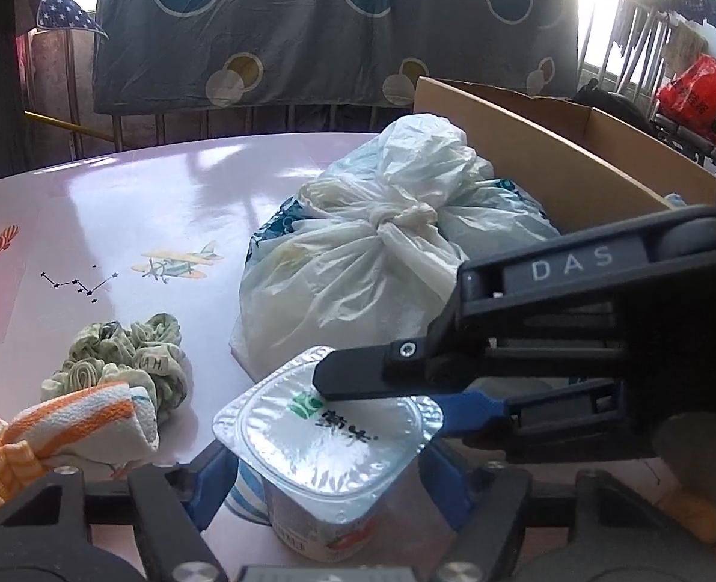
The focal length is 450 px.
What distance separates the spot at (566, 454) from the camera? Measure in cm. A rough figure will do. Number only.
16
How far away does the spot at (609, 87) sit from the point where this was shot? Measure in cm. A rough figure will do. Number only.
164
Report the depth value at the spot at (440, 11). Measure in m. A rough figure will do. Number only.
1.28
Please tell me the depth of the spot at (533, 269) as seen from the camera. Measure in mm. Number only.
100
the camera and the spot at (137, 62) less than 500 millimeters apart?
No
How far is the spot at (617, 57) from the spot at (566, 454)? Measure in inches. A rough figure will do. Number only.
83
